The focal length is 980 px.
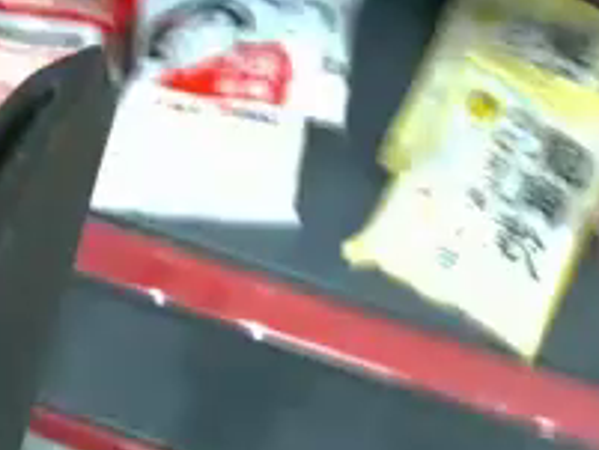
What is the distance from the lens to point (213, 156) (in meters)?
0.659

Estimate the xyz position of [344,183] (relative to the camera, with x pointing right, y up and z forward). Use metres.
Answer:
(0.033, 0.029, 0.672)

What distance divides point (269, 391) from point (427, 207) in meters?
0.441

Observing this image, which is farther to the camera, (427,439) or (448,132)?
(427,439)

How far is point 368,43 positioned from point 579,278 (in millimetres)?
232

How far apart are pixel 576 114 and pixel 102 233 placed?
335 mm

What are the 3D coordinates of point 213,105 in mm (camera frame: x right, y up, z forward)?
(-55, 80, 662)

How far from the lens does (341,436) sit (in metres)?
1.012

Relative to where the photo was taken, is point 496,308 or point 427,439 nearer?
point 496,308

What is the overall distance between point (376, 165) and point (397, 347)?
0.125 m

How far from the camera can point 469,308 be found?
2.045 ft

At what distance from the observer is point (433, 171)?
0.650 m

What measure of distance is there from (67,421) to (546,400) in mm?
556

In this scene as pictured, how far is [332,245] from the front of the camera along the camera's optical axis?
2.144ft

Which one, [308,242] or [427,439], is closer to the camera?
[308,242]

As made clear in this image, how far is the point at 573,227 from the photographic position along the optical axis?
2.108ft

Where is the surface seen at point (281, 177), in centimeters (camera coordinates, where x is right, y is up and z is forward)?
(-0.9, 3.2, 65.7)

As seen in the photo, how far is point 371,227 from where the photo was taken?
64.0 centimetres

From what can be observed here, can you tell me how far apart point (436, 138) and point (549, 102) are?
91mm

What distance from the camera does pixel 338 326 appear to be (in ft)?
2.142

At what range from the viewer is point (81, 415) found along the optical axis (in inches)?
40.29
